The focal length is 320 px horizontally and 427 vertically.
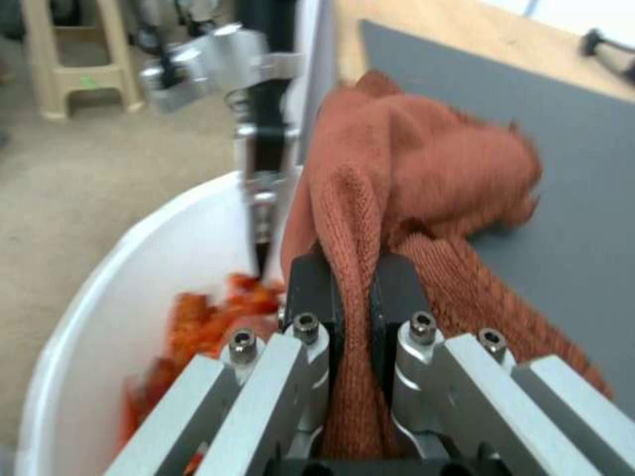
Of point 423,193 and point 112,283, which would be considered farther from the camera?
point 112,283

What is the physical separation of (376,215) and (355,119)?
47mm

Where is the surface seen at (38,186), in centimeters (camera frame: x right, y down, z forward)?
(-99.2, -14.4, 114.6)

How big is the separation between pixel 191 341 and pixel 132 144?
1.348 metres

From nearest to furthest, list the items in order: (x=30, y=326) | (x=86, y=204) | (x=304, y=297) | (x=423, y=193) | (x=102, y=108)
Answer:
(x=304, y=297)
(x=423, y=193)
(x=30, y=326)
(x=86, y=204)
(x=102, y=108)

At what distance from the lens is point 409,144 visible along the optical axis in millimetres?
158

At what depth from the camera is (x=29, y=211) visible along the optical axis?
107.3 centimetres

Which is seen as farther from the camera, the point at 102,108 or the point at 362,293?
the point at 102,108

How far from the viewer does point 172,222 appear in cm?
25.2

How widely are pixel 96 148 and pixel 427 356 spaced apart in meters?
1.572

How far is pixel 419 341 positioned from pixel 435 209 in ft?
0.265

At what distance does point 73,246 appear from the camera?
1.024 meters

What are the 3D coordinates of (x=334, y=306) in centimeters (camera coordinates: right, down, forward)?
(0.5, 1.5, 9.4)

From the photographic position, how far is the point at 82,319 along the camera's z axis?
20.7 centimetres

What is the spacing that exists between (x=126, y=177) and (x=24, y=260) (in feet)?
1.273

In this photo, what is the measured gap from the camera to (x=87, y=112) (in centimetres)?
144.4

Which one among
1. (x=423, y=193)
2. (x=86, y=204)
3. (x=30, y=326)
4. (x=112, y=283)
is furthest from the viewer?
(x=86, y=204)

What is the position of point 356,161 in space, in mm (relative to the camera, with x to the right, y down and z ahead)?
(15, -22, 121)

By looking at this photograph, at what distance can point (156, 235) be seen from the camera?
0.245 meters

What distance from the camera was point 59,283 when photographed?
0.941 metres

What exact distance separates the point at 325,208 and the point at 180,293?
20.4 cm

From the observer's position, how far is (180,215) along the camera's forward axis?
25.6 cm

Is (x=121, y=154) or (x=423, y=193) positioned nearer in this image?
(x=423, y=193)
